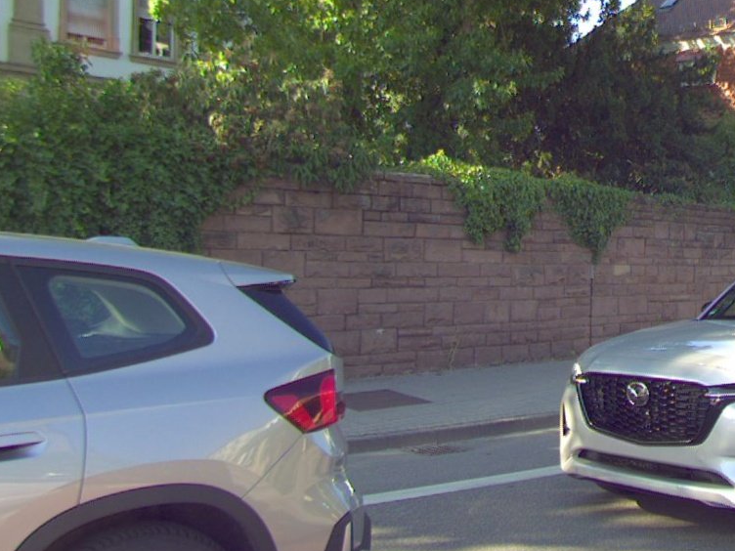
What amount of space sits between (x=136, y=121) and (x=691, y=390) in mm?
6617

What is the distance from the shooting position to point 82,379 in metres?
3.23

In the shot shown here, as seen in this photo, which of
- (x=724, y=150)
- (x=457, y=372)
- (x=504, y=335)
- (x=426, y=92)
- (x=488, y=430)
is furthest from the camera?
(x=724, y=150)

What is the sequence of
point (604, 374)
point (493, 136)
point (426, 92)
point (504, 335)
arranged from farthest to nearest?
1. point (493, 136)
2. point (426, 92)
3. point (504, 335)
4. point (604, 374)

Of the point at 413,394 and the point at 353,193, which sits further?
the point at 353,193

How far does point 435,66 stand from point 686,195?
4731 mm

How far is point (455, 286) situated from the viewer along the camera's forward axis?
12.5m

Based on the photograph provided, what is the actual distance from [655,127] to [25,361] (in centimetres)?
1568

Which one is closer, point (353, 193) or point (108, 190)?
point (108, 190)

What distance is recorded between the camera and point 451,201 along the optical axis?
1246 cm

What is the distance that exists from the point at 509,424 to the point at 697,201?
27.1 feet

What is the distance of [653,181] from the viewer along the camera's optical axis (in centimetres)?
1781

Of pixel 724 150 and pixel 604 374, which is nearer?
pixel 604 374

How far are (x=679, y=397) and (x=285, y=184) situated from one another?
21.7 ft

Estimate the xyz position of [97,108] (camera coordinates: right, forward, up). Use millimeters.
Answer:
(-2629, 10558, 1613)

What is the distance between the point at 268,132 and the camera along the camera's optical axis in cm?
1105

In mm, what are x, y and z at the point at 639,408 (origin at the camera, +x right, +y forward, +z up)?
(1574, 5471, -751)

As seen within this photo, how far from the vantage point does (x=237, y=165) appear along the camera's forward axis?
424 inches

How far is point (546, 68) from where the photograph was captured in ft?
49.1

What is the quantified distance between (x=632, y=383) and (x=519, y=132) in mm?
10986

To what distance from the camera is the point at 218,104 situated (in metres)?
11.5

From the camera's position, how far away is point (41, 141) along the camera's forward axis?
988 centimetres

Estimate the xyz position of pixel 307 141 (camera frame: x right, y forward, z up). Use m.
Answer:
(-0.61, 11.00, 1.42)
